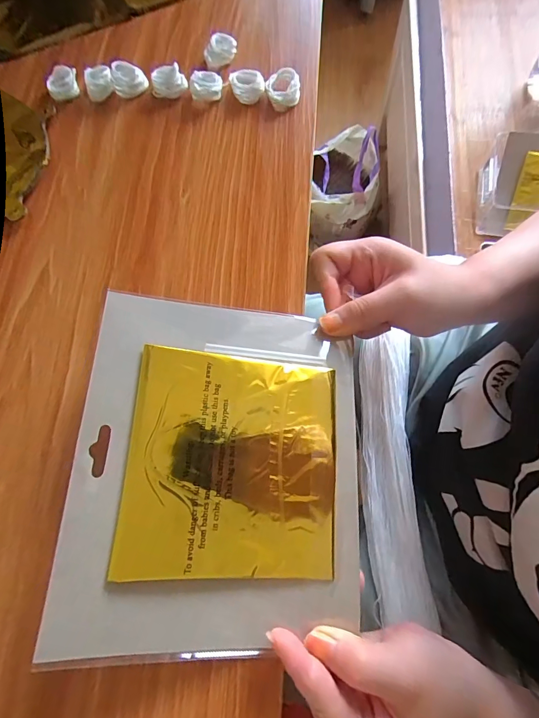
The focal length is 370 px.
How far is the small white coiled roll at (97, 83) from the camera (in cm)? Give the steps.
Endpoints: (98, 65), (98, 103)
True span ≈ 3.3 cm
Apparent span = 103 − 65 = 38 px
Distance from the camera = focal length × true span / apparent span = 370 × 3.3 / 38 = 32.1 cm
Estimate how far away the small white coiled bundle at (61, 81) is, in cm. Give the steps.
Endpoints: (62, 64), (62, 102)
True span ≈ 3.4 cm
Apparent span = 102 − 64 = 38 px
Distance from the camera = focal length × true span / apparent span = 370 × 3.4 / 38 = 33.1 cm
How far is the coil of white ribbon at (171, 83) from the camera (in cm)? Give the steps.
Endpoints: (150, 81), (187, 81)
True span ≈ 3.2 cm
Apparent span = 187 − 150 = 37 px
Distance from the camera = focal length × true span / apparent span = 370 × 3.2 / 37 = 32.0 cm
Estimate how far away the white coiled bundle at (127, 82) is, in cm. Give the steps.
Endpoints: (126, 61), (126, 99)
True span ≈ 3.3 cm
Apparent span = 99 − 61 = 38 px
Distance from the camera = focal length × true span / apparent span = 370 × 3.3 / 38 = 32.1 cm
